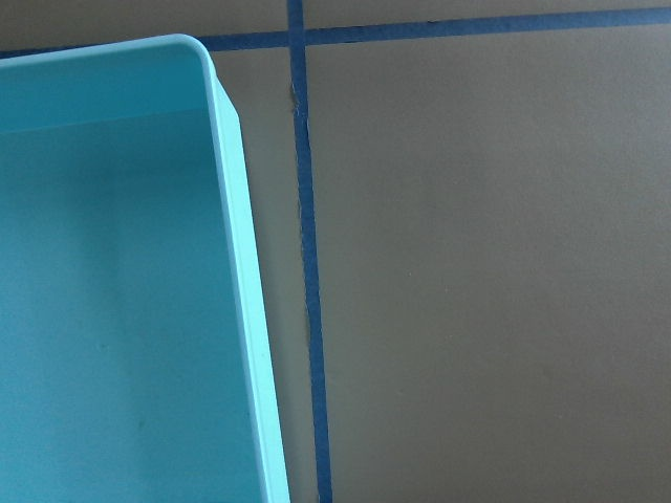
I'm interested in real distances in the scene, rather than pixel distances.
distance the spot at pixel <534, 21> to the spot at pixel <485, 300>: 187 millimeters
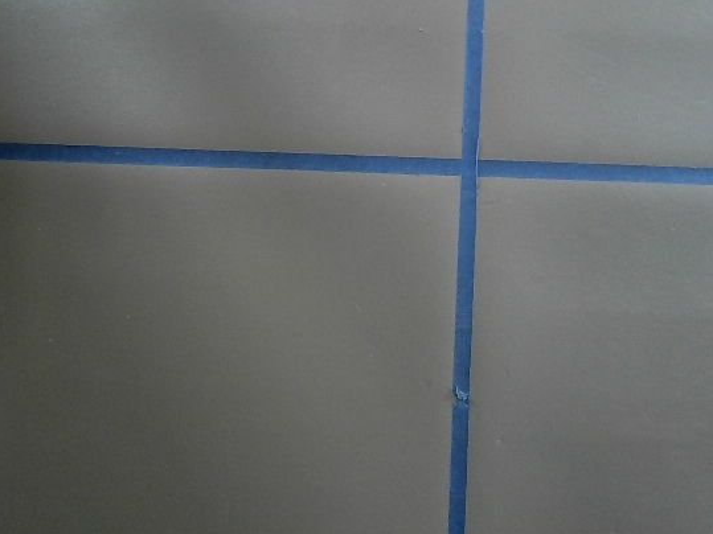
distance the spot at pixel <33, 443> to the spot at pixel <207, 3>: 280 millimeters
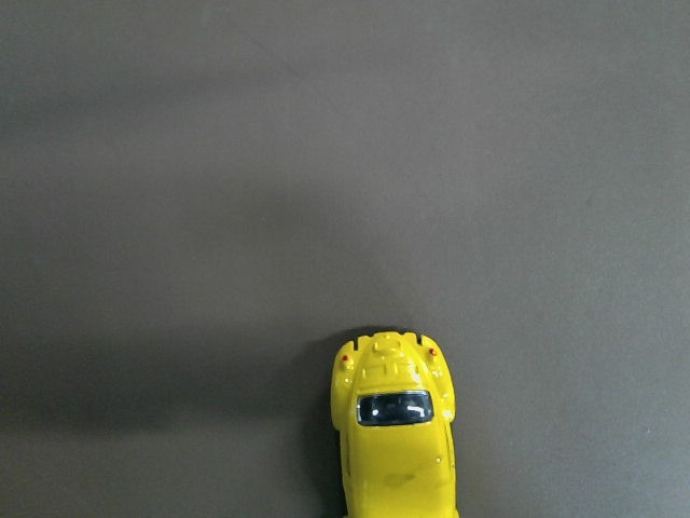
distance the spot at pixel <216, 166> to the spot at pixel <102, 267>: 60 millimeters
